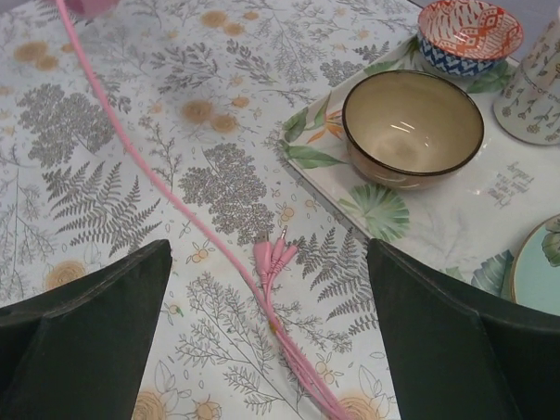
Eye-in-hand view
In a left-to-right mirrored copy of this picture, which half holds the part of the tray at <465, 227>: left or right?
Answer:
left
Suppose the gripper grabbed at its current spot and missed the mug at <531, 105>; from the camera's view, was the mug at <531, 105> to the right or left of the miss?
Answer:
right
After mirroring the image left-to-right, is the mug at <531, 105> on the left or right side?
Answer:
left
